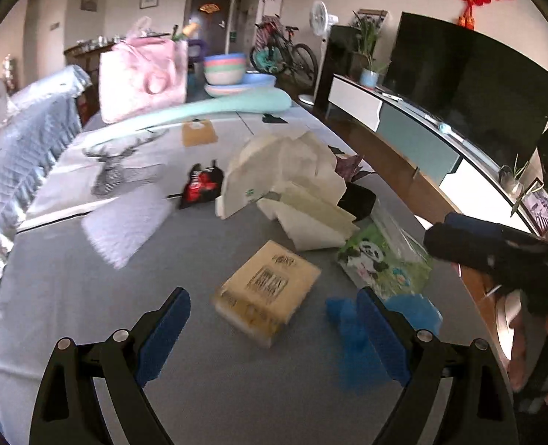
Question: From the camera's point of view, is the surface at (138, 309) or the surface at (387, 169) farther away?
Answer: surface at (387, 169)

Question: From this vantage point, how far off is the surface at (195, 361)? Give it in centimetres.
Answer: 13.5

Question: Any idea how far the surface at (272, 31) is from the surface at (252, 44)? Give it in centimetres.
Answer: 46.3

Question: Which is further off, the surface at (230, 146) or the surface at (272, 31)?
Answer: surface at (272, 31)

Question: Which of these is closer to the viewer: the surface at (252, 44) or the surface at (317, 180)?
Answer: surface at (317, 180)

